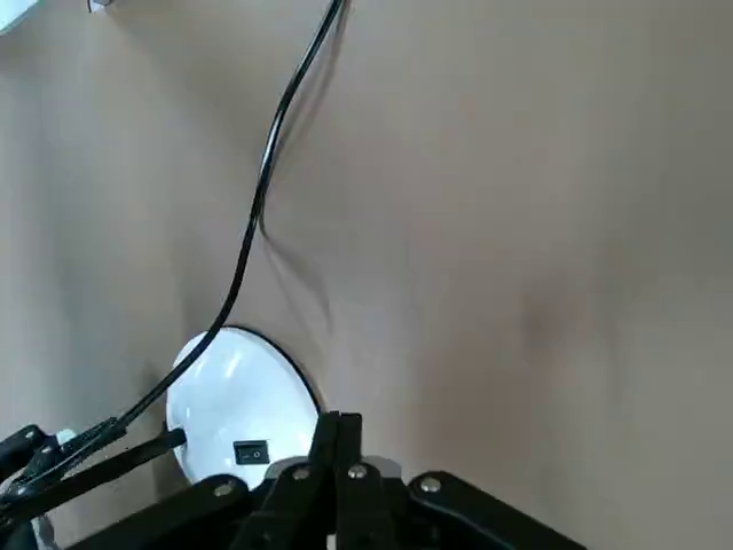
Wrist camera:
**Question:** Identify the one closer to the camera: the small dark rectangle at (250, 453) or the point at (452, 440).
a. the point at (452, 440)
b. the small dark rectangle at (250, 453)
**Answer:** a

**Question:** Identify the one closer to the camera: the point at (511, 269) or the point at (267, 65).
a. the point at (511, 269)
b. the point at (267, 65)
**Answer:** a

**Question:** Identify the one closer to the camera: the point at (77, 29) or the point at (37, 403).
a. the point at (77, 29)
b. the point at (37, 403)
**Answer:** a

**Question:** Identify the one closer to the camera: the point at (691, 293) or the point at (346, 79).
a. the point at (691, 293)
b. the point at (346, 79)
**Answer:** a

